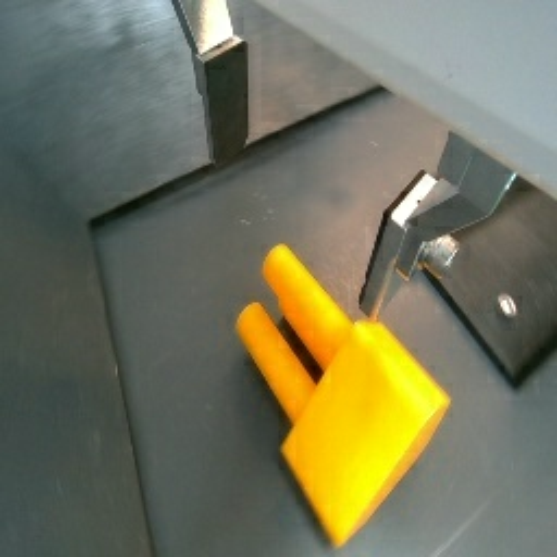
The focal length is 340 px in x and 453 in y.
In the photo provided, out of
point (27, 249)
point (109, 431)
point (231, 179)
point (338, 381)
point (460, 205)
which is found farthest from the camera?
point (231, 179)

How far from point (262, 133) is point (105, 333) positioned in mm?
175

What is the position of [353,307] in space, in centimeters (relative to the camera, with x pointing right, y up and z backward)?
(5.5, -1.4, -22.8)

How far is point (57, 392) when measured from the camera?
0.169 meters

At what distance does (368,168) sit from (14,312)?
26.0 centimetres

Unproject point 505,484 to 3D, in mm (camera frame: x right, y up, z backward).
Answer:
(122, -80, -177)

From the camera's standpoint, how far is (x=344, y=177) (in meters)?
0.286

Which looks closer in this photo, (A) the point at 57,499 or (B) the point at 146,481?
(A) the point at 57,499

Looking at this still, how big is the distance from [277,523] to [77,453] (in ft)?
0.330

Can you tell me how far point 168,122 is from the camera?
0.891 feet

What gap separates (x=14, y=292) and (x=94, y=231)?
90mm

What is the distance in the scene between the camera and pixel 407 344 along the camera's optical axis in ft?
0.704

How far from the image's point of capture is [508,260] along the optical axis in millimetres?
234

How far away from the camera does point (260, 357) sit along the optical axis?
0.611 feet

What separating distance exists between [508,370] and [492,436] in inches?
1.26

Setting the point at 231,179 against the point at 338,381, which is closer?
the point at 338,381

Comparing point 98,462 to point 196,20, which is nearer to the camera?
point 196,20

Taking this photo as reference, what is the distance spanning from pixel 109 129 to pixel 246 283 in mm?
140

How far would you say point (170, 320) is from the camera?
0.745 feet

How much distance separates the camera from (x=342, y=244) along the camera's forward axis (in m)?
0.253

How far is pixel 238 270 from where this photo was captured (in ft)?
0.803

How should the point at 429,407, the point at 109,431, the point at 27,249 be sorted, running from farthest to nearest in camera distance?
1. the point at 27,249
2. the point at 109,431
3. the point at 429,407

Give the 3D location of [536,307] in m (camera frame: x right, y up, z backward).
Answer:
(0.169, -0.013, -0.215)
